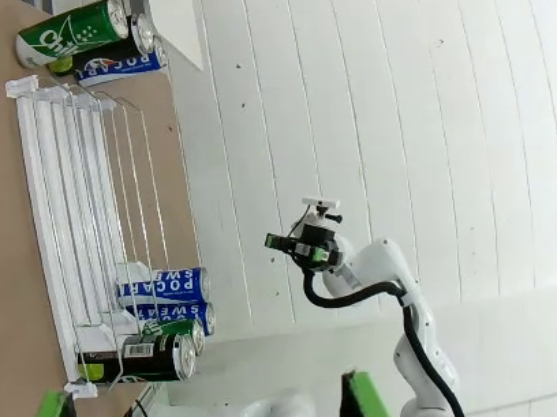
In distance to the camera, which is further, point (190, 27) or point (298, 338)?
point (298, 338)

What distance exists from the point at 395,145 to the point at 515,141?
555mm

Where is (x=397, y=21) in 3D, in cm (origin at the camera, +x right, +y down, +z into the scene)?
(52.8, -81.1, 200.8)

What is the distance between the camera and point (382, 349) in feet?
6.814

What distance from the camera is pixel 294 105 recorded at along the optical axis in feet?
6.777

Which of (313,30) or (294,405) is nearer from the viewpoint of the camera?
(294,405)

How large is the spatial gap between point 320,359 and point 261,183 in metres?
0.809

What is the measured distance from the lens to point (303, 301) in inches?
82.94

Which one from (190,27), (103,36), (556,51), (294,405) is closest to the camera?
(103,36)

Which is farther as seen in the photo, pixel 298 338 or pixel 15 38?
pixel 298 338

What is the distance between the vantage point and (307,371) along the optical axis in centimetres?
211.2

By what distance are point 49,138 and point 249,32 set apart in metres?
1.648

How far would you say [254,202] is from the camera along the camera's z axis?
6.888 ft

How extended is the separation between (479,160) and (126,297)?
69.08 inches

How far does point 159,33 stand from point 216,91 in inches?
36.50

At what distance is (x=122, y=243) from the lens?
73.2cm

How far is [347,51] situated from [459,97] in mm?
518

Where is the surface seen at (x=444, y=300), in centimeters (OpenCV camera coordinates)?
(72.7, 38.9, 205.2)

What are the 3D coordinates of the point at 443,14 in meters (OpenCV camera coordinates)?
(0.735, -0.854, 1.992)

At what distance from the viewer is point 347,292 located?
1.064 meters

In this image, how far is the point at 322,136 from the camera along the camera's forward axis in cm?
206.7

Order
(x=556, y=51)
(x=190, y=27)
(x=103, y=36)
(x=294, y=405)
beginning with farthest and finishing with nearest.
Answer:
1. (x=556, y=51)
2. (x=190, y=27)
3. (x=294, y=405)
4. (x=103, y=36)

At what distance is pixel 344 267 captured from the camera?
3.425 feet
